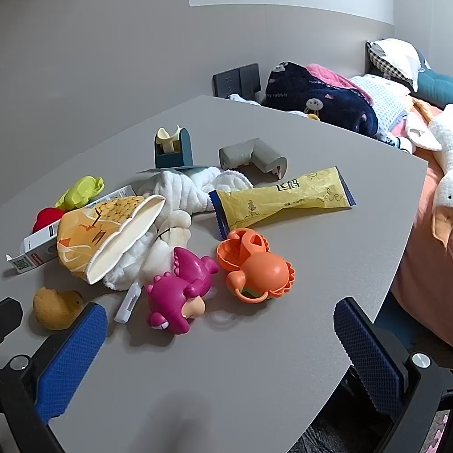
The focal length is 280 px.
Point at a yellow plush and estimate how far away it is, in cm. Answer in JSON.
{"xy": [55, 308], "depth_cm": 18.6}
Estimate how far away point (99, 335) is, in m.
0.099
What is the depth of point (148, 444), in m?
0.133
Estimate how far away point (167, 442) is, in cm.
13.5
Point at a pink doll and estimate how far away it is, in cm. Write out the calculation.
Pixel: (174, 294)
Edges: (153, 282), (202, 299)
Size in the image = √((202 - 153)² + (299 - 282)²) = 52 px
Actual size ≈ 3.6 cm
Distance from the camera = focal length · actual size / size in the image = 280 · 3.6 / 52 = 19.4 cm
